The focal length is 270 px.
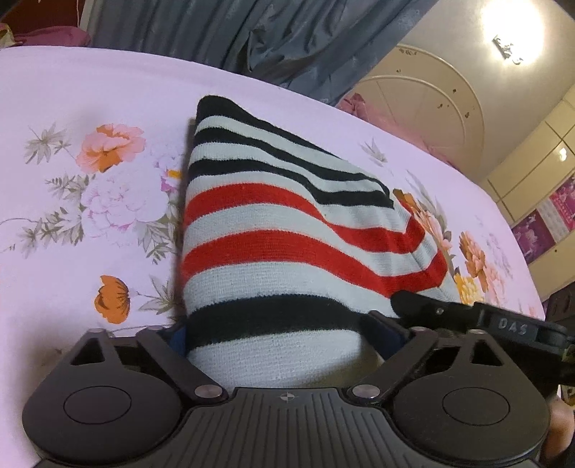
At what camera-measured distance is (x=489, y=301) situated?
342 mm

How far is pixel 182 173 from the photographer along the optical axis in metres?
0.192

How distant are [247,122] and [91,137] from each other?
138mm

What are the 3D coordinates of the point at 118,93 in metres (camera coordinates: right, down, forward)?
(-0.176, -0.162, 0.204)

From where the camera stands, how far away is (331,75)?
111.6 centimetres

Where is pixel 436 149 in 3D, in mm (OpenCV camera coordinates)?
(1145, -761, 1725)

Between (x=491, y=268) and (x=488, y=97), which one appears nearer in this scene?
(x=491, y=268)

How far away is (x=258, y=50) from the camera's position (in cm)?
100.5

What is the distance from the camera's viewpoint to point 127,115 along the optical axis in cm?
19.4

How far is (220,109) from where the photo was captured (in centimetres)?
20.8

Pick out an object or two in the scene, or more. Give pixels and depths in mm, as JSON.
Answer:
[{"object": "floral bedsheet", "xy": [90, 215], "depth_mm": 137}, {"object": "folded knit garment", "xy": [272, 230], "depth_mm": 142}]

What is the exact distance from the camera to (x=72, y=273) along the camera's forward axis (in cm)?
11.6

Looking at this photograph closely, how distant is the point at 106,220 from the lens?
0.143 m

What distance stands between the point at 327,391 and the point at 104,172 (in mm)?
196

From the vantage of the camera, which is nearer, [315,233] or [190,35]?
[315,233]

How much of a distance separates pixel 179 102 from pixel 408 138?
1.608 meters

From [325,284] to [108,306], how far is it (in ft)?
0.388

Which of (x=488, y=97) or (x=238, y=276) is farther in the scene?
(x=488, y=97)
